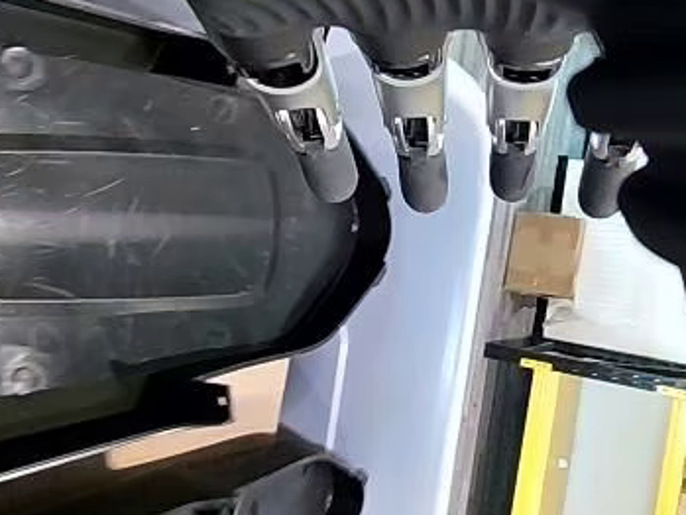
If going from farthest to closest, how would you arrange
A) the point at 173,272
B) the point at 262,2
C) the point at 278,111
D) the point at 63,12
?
the point at 173,272 → the point at 63,12 → the point at 278,111 → the point at 262,2

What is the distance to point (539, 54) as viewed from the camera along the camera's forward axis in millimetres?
126

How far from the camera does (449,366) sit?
0.393 meters

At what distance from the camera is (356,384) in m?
0.424

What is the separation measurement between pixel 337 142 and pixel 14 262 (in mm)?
150

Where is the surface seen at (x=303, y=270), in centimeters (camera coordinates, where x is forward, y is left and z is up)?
(36.4, 2.2, -0.8)

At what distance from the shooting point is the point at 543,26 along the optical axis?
0.094m

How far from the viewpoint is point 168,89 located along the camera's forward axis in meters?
0.286

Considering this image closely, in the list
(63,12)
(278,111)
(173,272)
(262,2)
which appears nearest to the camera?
(262,2)

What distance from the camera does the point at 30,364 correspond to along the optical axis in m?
0.259

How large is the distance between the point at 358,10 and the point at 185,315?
0.239 m

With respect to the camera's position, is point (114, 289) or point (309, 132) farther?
point (114, 289)

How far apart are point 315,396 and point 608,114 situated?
1.255ft

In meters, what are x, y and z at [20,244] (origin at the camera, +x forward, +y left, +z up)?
(0.251, 0.114, 0.003)

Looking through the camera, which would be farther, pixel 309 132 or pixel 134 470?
pixel 134 470

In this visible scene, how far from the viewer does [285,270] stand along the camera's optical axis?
1.161ft

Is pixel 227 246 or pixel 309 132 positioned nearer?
pixel 309 132

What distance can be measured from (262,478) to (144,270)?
0.400 ft

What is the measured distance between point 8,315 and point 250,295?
11.3 centimetres

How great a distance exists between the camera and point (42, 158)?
0.253 metres

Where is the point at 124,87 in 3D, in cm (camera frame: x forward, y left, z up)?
(27.1, 8.3, 6.5)

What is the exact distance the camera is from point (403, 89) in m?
0.145

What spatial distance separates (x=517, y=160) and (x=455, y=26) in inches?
3.25
